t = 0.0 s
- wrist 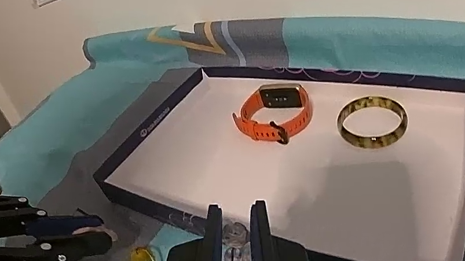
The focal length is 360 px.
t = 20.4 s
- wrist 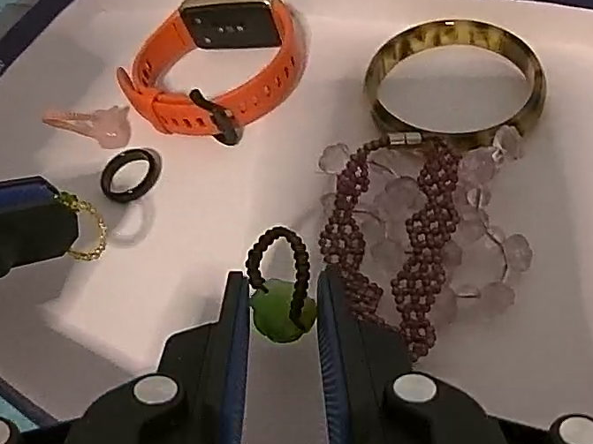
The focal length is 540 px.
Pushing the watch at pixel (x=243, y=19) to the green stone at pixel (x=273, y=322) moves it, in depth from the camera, closer
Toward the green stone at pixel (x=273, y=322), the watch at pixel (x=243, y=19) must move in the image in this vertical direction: down.
